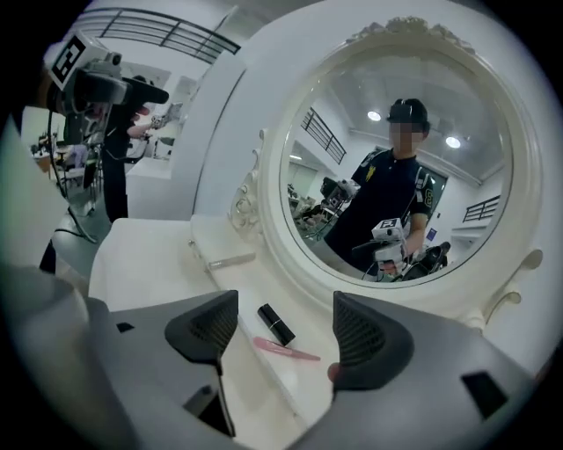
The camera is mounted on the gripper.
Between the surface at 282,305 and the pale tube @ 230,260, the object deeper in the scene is the pale tube @ 230,260.
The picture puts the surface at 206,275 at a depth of 32 centimeters.
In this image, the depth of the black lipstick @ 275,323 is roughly 19 centimeters.
